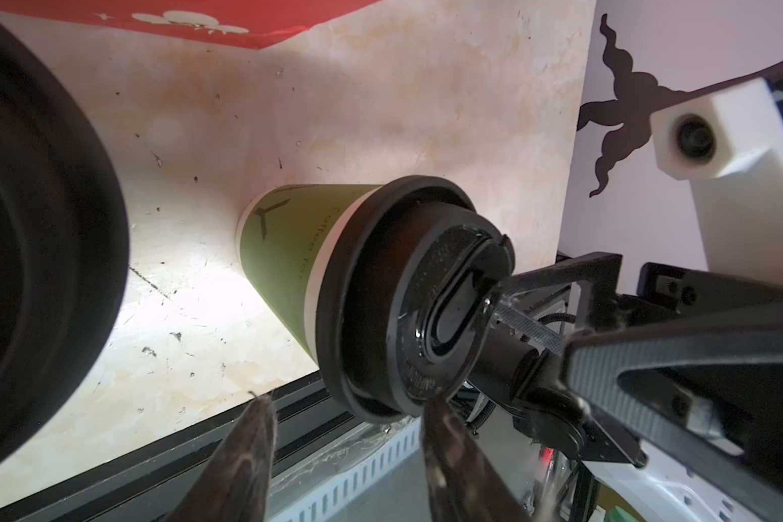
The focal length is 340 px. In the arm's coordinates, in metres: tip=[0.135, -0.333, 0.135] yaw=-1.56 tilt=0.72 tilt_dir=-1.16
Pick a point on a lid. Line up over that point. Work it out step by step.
Lid: at (406, 305)
Where the gripper would land: (199, 285)
Gap right in the image: about 0.025 m
Gap up in the image: about 0.026 m, ignoring height (the point only appears below the landing spot because of the viewpoint)
Image right, in the arm's axes = (cos(yaw), sin(yaw)) = (cos(-1.56), sin(-1.56)) = (0.011, -1.000)
Image up, in the arm's axes = (-sin(yaw), cos(yaw)) = (1.000, 0.011)
Move = gap right * image right + gap up * image up = 0.025 * (0.011, -1.000) + 0.026 * (1.000, 0.011) = (0.026, -0.025) m
Goal = tip + move = (0.135, -0.333) + (0.026, -0.025) = (0.161, -0.358) m
Length of the move = sqrt(0.026^2 + (-0.025)^2) = 0.036 m
Lined up already (within 0.02 m)? 0.036 >= 0.02, so no
